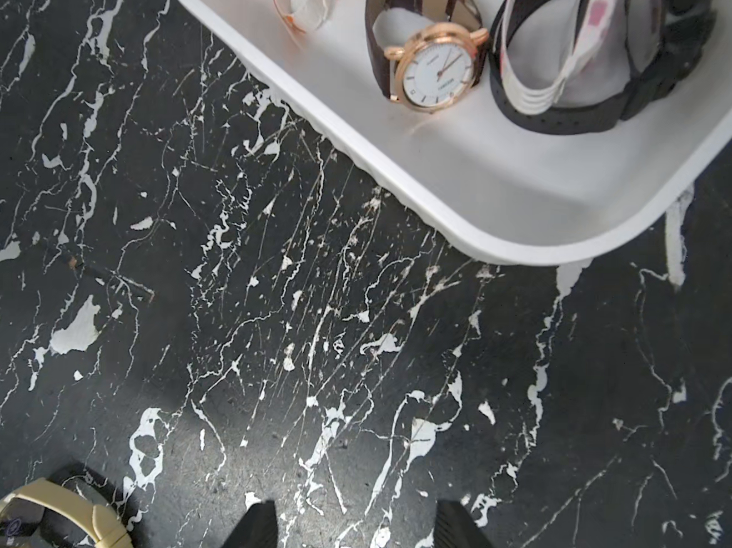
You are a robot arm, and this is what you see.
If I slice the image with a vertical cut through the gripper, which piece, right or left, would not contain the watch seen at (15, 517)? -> right
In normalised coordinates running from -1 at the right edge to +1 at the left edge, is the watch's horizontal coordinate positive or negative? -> positive
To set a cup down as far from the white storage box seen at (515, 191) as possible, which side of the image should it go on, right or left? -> left
